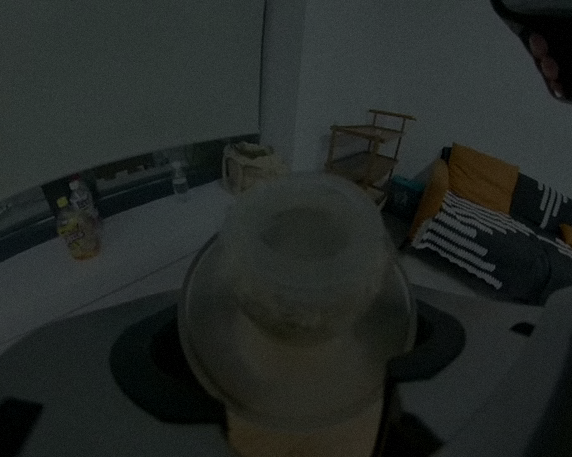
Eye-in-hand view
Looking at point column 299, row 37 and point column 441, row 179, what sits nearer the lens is point column 299, row 37.
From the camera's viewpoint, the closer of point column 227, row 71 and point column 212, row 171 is point column 227, row 71.
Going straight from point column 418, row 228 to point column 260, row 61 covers 47.1 inches.
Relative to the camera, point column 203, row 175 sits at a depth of 36.4 inches.
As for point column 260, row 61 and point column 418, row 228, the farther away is point column 418, row 228.
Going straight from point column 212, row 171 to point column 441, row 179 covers 49.2 inches.
